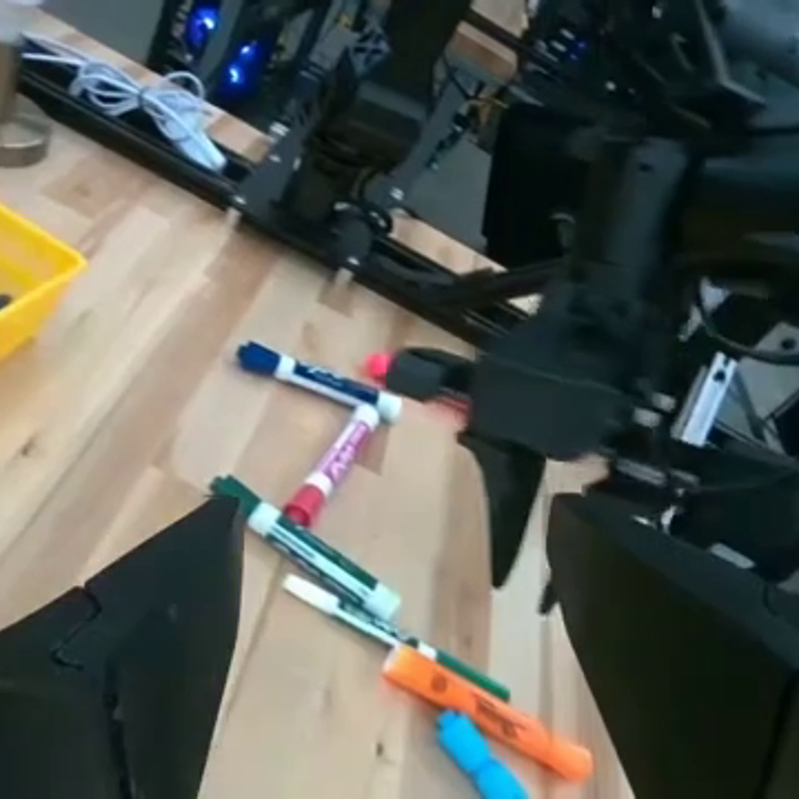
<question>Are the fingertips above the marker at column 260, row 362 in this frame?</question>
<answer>No.</answer>
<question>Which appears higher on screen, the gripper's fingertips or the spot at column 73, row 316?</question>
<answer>The spot at column 73, row 316.</answer>
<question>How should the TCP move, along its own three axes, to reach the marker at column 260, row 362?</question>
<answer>Left by 6.3cm, down by 8.3cm, forward by 37.2cm.</answer>
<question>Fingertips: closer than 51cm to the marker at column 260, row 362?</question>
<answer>Yes.</answer>
